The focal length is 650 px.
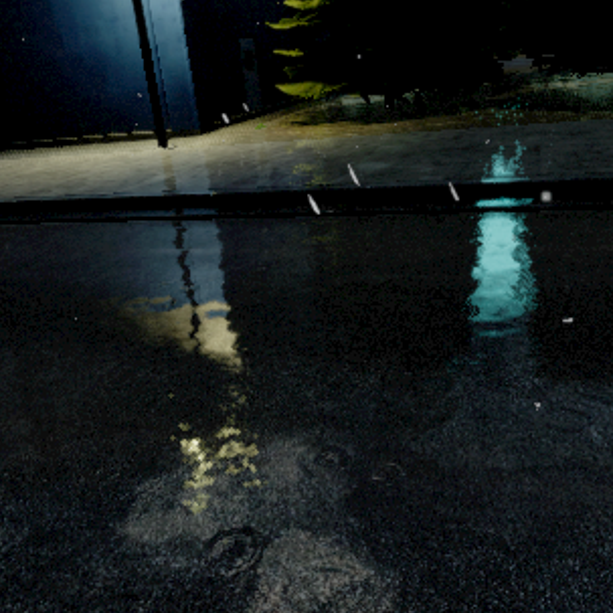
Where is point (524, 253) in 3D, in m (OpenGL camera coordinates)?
(2.14, 0.53, -6.33)

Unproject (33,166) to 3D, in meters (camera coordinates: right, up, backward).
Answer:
(-6.43, 3.31, -15.10)

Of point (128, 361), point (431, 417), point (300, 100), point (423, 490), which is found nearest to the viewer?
point (423, 490)

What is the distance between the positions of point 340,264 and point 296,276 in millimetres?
518

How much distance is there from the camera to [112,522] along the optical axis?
3.27 meters

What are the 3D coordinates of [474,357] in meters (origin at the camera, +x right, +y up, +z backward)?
(1.15, -0.34, -4.47)

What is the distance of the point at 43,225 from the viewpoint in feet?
33.1

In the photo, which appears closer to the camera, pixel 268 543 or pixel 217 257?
pixel 268 543

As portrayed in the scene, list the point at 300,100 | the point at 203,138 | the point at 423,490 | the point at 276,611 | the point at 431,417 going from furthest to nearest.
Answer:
the point at 300,100 → the point at 203,138 → the point at 431,417 → the point at 423,490 → the point at 276,611

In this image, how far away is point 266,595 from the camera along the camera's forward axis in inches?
108

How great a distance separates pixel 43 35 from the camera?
65.9 feet

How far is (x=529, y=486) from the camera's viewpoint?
10.4 feet

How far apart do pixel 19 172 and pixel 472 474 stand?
13.8m

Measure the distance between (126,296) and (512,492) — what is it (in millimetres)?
4455

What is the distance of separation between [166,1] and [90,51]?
347cm

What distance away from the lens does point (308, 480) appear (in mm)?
3411

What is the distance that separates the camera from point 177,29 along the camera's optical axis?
18.1m

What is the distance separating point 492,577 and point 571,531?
1.51ft

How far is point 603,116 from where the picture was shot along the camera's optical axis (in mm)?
13546

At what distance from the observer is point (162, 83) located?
19.4 m

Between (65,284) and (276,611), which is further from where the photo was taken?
(65,284)

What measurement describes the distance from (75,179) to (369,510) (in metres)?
11.1

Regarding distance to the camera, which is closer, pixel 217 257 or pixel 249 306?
pixel 249 306
